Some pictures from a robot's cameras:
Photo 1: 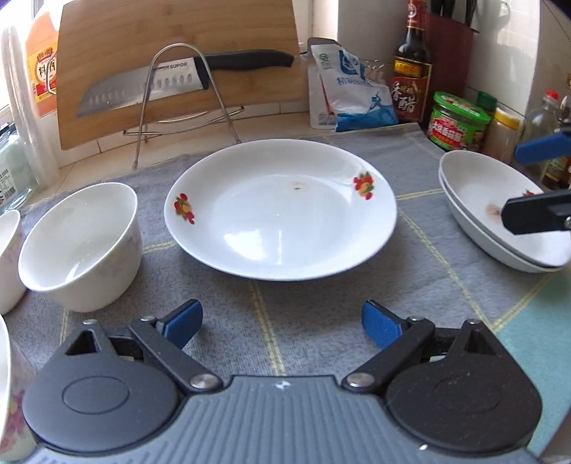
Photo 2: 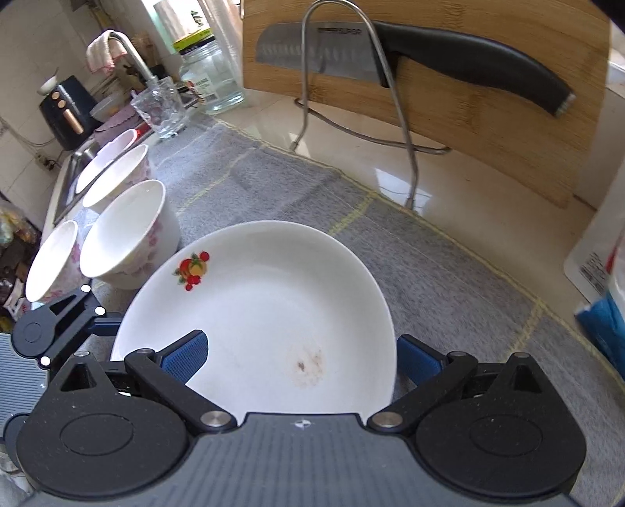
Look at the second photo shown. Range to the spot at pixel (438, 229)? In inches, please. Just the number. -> 7.2
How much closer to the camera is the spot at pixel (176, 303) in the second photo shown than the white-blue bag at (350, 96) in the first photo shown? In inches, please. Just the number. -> 6.0
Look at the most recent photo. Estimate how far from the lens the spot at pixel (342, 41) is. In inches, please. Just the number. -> 6.4
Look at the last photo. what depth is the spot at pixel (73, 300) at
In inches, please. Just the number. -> 6.9
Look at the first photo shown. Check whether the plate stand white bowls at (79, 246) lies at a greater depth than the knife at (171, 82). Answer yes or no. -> no
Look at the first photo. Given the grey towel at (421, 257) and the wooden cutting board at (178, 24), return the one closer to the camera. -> grey towel
